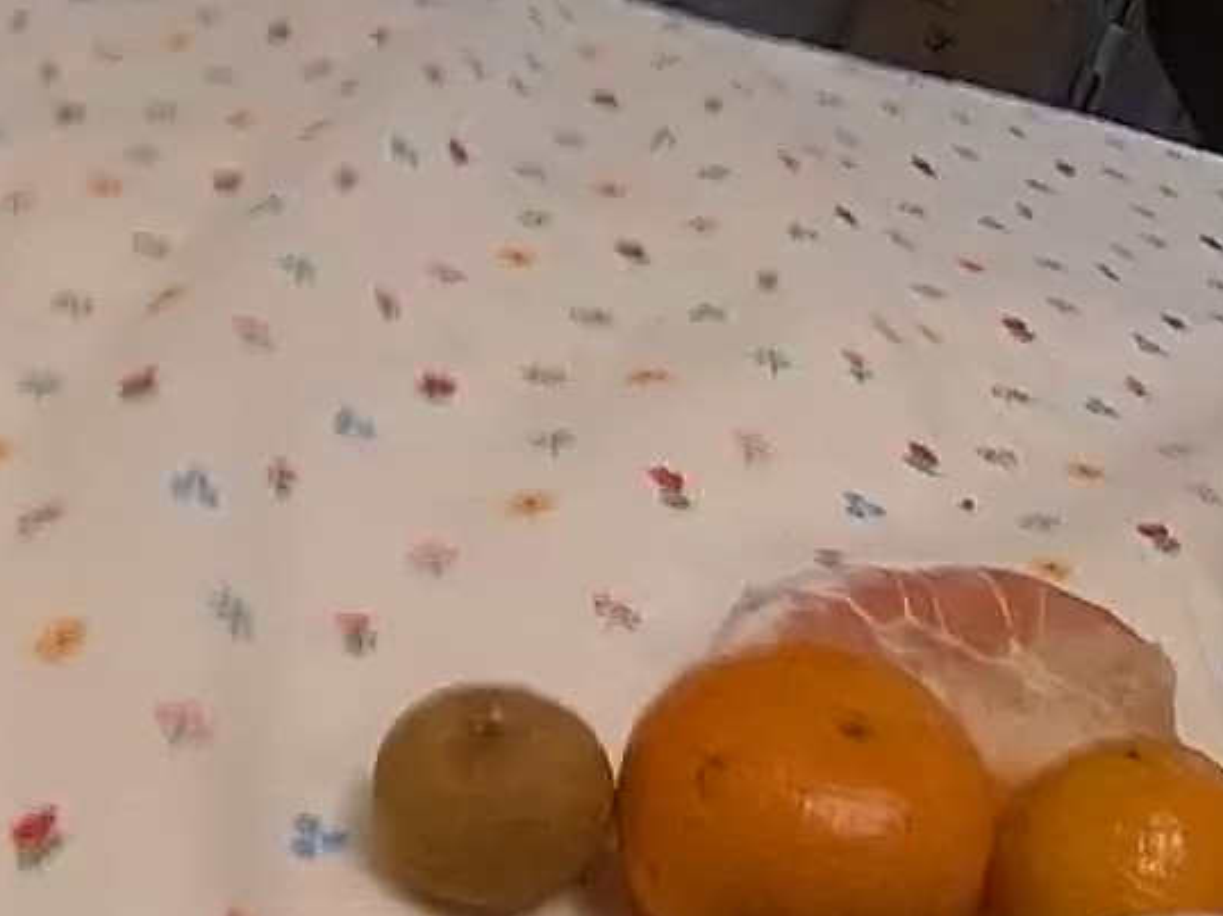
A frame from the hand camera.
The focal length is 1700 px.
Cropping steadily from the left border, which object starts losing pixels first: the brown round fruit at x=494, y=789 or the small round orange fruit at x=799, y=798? The brown round fruit
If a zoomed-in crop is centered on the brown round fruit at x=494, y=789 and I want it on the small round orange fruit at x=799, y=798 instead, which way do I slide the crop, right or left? Right
